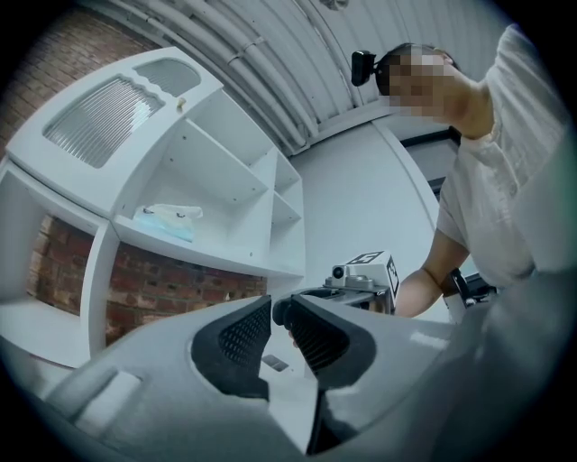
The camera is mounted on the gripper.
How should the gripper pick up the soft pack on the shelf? Pinch it gently by its sides without crushing it.
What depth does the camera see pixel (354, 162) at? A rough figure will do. 1.09 metres
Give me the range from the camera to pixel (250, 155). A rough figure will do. 0.73 metres
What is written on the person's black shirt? The shirt is white, not black.
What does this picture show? A fisheye view past dark gripper fingers shows a white cabinet against a brick wall and a person in a white shirt holding a device.
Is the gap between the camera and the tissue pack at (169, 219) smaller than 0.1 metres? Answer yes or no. No
